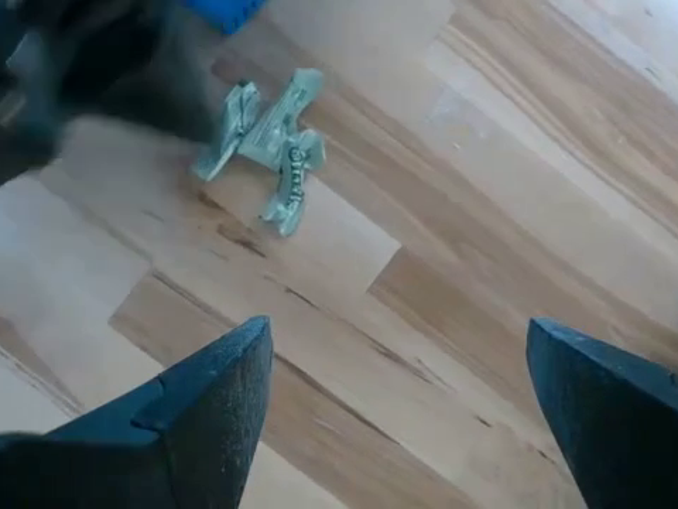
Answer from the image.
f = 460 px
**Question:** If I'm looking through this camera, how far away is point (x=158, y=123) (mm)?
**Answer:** Depth: 214 millimeters.

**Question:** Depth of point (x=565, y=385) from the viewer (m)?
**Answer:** Approximately 0.087 meters.

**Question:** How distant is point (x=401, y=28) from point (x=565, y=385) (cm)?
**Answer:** About 22.9 centimeters.

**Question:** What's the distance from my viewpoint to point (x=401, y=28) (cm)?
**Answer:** Somewhere near 25.7 centimeters.

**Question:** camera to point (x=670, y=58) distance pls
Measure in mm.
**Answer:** Maybe 256 millimeters.

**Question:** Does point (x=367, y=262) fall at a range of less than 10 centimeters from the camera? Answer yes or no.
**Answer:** no

